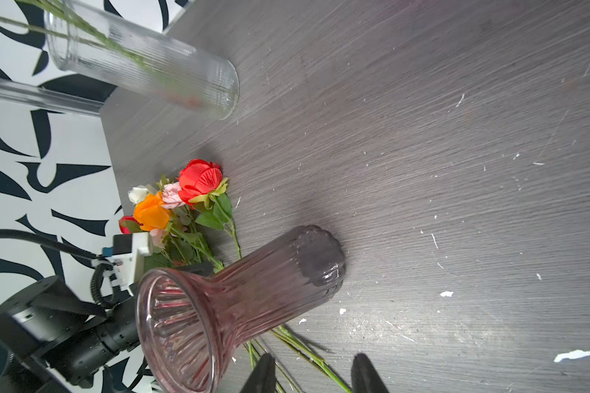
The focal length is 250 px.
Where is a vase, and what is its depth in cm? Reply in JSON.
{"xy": [110, 50], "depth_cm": 27.7}
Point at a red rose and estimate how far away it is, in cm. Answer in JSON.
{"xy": [201, 176], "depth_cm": 41.3}
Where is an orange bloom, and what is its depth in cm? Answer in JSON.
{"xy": [152, 216], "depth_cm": 45.0}
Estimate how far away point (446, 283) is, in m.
0.28
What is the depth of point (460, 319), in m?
0.27
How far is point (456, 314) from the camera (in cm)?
27.4
